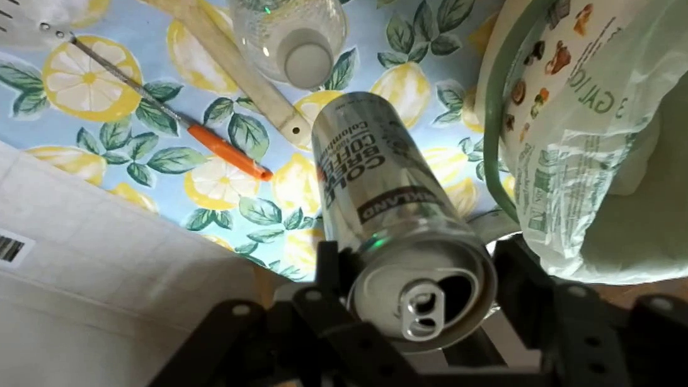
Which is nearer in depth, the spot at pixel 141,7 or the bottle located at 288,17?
the bottle located at 288,17
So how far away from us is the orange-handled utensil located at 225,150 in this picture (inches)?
18 in
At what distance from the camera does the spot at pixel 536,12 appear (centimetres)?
38 cm
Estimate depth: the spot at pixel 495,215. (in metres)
0.65 m
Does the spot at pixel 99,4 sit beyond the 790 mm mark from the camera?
nope
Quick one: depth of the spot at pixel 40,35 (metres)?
0.36 m
